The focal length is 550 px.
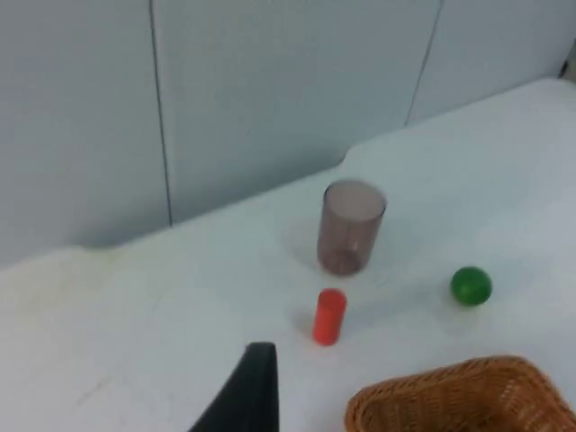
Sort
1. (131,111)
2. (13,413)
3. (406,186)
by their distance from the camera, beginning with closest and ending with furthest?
(13,413) → (131,111) → (406,186)

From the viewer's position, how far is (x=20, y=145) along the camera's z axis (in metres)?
0.558

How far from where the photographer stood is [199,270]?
2.112 ft

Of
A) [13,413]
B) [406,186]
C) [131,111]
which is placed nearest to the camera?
[13,413]

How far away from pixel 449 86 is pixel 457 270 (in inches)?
14.84

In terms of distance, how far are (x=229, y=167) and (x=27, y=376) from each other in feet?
1.155

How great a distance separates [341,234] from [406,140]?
1.057 feet

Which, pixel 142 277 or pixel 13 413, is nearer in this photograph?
pixel 13 413

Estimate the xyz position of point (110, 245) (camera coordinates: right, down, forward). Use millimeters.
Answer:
(-231, 25, 705)

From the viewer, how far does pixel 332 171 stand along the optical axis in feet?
2.641

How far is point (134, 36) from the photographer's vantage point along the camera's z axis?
1.800 feet

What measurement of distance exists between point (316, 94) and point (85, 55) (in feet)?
1.031

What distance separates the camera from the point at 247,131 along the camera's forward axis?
28.35 inches

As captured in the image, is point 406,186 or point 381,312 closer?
point 381,312

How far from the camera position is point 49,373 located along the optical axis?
0.535 meters

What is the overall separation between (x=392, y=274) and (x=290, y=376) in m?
0.189

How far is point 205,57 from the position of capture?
610mm

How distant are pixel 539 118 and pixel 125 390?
80.1cm

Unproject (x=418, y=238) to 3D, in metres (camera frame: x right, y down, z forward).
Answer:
(0.163, 0.016, 0.714)

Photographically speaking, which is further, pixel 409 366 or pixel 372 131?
pixel 372 131

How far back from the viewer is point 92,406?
0.515 m

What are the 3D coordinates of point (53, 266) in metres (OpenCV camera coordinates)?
(-0.270, 0.046, 0.631)

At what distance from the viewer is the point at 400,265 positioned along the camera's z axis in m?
0.675
